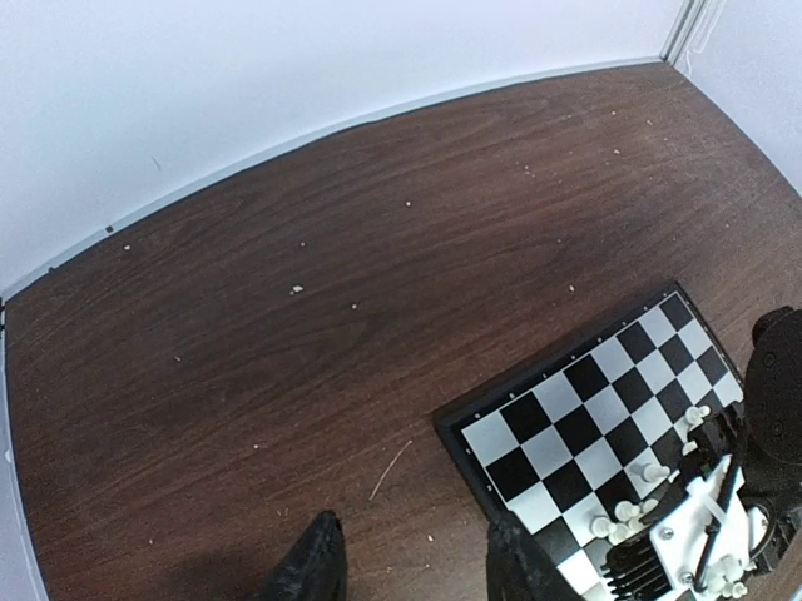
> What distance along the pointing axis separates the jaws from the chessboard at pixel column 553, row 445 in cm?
Approximately 17.0 centimeters
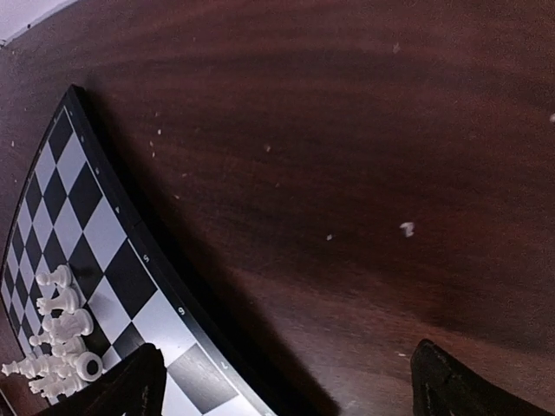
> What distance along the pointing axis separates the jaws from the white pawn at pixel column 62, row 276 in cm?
Approximately 6.1 centimeters
